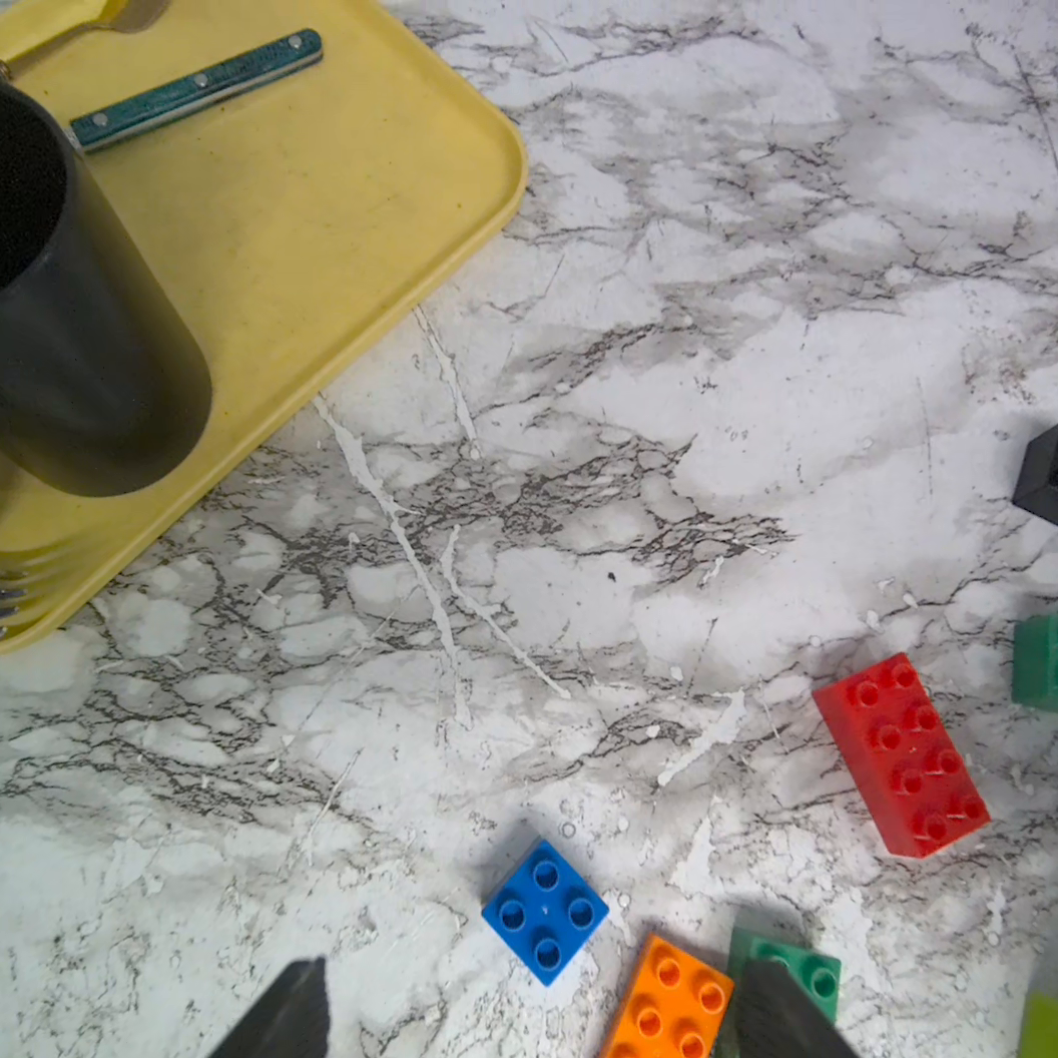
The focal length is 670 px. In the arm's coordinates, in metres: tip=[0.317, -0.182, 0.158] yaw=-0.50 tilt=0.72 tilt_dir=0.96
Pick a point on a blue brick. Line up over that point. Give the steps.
Blue brick: at (544, 912)
Spot straight below the gripper: (484, 875)
Gap right in the picture ≈ 0.019 m
Gap up in the picture ≈ -0.009 m
Picture right, in the arm's axes = (cos(yaw), sin(yaw)) = (cos(-0.50), sin(-0.50)) = (0.878, -0.479)
Picture up, in the arm's axes = (-sin(yaw), cos(yaw)) = (0.479, 0.878)
Move = gap right × picture right + gap up × picture up = 0.019 × (0.878, -0.479) + (-0.009) × (0.479, 0.878) = (0.012, -0.017) m
Goal = tip + move = (0.317, -0.182) + (0.012, -0.017) = (0.329, -0.199) m
Length of the move = √(0.012² + (-0.017)²) = 0.021 m
Lined up to begin with (within 0.02 m)? 0.021 ≥ 0.02, so no
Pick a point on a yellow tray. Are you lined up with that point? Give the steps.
Yellow tray: at (304, 206)
Spot straight below the gripper: (484, 875)
Gap right in the picture ≈ -0.079 m
Gap up in the picture ≈ 0.252 m
Picture right, in the arm's axes = (cos(yaw), sin(yaw)) = (cos(-0.50), sin(-0.50)) = (0.878, -0.479)
Picture up, in the arm's axes = (-sin(yaw), cos(yaw)) = (0.479, 0.878)
Move = gap right × picture right + gap up × picture up = -0.079 × (0.878, -0.479) + 0.252 × (0.479, 0.878) = (0.051, 0.259) m
Goal = tip + move = (0.317, -0.182) + (0.051, 0.259) = (0.368, 0.077) m
Length of the move = √(0.051² + 0.259²) = 0.264 m
Lined up (within 0.02 m)? 0.264 ≥ 0.02, so no
